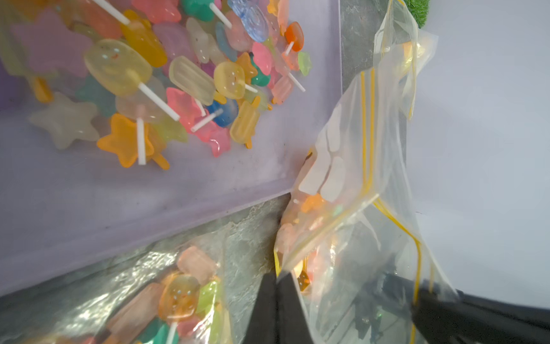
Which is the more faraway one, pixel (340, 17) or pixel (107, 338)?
Pixel (340, 17).
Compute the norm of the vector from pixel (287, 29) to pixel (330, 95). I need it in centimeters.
Approx. 9.1 centimetres.
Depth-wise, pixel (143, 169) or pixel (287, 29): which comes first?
Pixel (143, 169).
